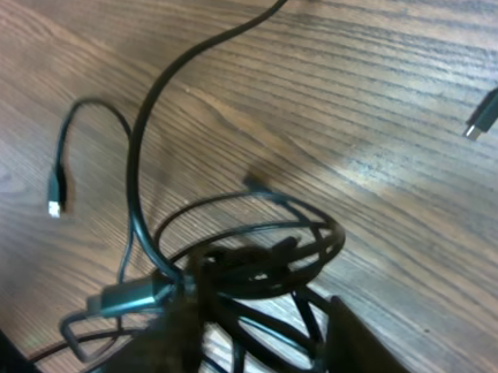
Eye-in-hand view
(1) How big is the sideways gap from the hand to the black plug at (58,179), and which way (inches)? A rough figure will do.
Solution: left by 8
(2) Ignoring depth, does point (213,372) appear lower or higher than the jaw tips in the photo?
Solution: lower
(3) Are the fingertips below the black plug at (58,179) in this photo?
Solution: yes
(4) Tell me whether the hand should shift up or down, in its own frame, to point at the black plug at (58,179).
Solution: down
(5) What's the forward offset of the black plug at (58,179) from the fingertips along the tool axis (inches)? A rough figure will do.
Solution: 10
